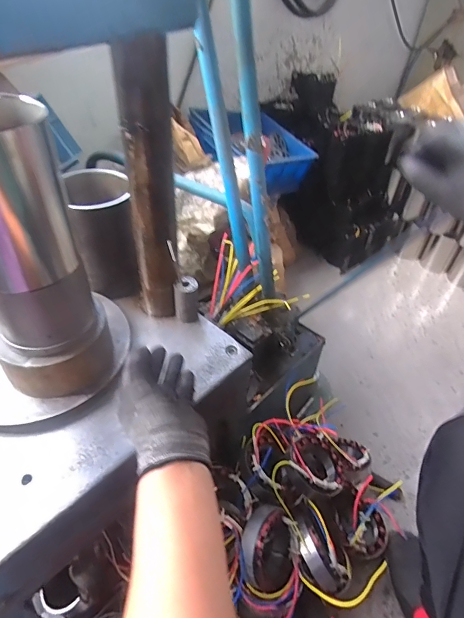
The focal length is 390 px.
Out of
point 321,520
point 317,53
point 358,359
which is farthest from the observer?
point 317,53

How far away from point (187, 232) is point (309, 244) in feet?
2.643

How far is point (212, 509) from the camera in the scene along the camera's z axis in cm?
35.2

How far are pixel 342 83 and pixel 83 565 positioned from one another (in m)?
2.161

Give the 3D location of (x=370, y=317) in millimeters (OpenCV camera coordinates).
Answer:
(472, 30, 1329)

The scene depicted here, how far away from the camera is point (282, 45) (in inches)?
56.27

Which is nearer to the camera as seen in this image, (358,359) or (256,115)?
(256,115)

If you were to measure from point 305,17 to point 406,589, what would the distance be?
1741 millimetres

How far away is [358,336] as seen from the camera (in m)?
1.269

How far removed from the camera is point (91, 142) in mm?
827

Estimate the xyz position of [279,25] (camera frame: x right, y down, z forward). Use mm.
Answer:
(165, -988, 1363)

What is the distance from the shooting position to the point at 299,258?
59.57 inches

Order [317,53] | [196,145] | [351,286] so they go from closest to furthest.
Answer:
[196,145] → [351,286] → [317,53]

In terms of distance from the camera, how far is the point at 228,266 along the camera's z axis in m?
0.803

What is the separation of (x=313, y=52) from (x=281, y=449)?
1.578 meters

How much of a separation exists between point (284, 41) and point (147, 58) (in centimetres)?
125.8

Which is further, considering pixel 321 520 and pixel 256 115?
pixel 321 520

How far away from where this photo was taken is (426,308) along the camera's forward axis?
1.422 m

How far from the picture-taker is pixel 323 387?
1120 millimetres

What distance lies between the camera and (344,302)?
1346mm

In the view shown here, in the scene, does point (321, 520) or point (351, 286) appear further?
point (351, 286)

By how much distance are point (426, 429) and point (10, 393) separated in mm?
971

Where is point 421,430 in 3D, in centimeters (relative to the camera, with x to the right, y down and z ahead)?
(49.8, 31.9, 102.4)
